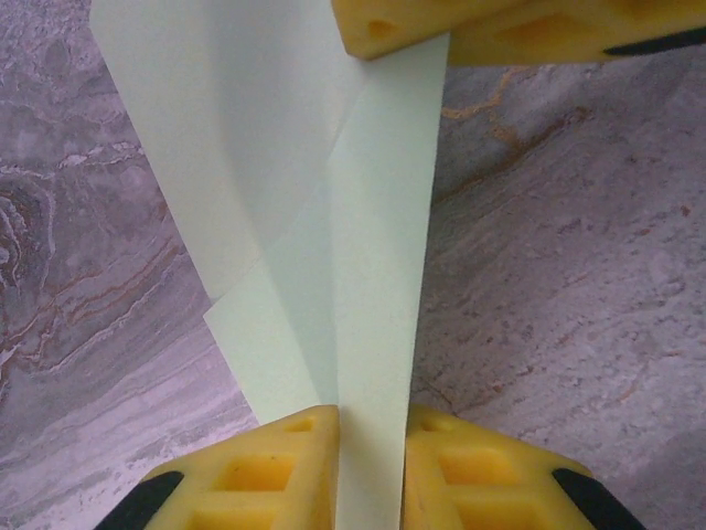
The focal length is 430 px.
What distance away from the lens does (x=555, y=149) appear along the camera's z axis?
0.10 metres

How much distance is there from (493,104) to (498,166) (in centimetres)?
1.5

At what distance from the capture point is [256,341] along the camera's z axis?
0.371 ft

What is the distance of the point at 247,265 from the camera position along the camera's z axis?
0.12 m

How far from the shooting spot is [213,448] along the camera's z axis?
71mm

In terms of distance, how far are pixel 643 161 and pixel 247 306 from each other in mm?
101

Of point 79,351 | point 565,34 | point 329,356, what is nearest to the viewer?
point 565,34

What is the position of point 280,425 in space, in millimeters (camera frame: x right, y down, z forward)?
(-14, 30, 80)

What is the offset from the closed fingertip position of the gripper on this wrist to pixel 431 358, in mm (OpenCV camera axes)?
(16, -13, 11)

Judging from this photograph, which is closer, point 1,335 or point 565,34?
point 565,34

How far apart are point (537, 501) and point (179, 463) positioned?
0.172ft

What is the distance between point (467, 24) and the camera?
0.05 metres

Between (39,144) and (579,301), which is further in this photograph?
(39,144)

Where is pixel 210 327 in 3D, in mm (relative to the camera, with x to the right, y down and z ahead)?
(-41, 17, 119)

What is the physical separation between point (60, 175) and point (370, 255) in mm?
110

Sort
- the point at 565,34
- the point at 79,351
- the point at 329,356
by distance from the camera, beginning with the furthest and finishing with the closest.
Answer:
the point at 79,351, the point at 329,356, the point at 565,34

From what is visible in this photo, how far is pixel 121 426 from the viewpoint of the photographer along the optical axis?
0.12m

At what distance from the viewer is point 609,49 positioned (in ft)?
0.17

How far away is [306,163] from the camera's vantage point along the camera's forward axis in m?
0.11

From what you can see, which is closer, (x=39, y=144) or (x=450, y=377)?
(x=450, y=377)

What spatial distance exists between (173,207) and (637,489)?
0.440 feet

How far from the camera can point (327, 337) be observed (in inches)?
4.14

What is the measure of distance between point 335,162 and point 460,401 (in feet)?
0.21

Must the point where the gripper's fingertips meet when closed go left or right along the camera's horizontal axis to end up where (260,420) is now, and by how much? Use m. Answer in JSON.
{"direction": "left", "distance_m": 0.027}

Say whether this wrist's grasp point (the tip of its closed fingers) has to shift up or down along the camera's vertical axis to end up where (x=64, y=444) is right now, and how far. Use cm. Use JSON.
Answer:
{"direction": "down", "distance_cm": 1.9}

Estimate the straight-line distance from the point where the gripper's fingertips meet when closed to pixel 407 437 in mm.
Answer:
21

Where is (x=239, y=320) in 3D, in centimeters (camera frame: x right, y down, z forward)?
(-3.2, 1.5, 11.5)
